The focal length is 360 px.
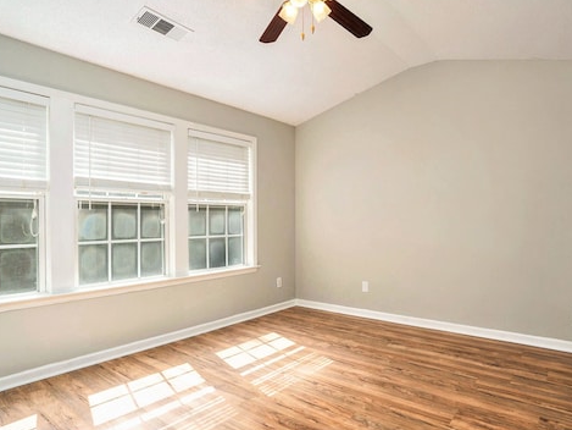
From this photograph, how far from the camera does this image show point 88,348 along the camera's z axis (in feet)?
10.6

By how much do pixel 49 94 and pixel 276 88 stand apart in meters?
2.08

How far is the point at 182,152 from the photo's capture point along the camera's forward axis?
390 cm

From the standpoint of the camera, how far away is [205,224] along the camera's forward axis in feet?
13.9

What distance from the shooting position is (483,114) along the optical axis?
3.58 meters

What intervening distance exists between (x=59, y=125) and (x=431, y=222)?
3.61 metres

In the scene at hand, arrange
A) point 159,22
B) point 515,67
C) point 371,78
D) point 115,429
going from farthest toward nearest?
point 371,78, point 515,67, point 159,22, point 115,429

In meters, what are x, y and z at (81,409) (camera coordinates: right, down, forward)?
(-1.30, 1.25, 2.49)

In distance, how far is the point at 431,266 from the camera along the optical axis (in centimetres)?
394

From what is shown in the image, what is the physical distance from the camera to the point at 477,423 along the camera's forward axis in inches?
81.9

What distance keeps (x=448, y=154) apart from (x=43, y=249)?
386 cm

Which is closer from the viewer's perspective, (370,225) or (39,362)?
(39,362)

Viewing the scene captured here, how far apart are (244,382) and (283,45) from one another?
287 cm

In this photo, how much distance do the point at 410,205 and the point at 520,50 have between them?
1.84 metres

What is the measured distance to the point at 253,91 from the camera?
407 cm

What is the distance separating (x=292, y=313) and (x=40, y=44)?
367 cm

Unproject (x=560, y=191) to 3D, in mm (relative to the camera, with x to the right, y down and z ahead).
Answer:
(2563, -222, 3149)

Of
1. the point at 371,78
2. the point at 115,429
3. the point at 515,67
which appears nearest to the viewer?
the point at 115,429

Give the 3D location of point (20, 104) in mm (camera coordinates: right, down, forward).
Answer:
(-1987, -834, 2978)

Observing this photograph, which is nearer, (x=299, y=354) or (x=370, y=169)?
(x=299, y=354)

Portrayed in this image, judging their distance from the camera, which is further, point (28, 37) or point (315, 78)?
point (315, 78)

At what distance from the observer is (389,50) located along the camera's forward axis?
3.66 meters

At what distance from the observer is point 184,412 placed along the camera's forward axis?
241cm
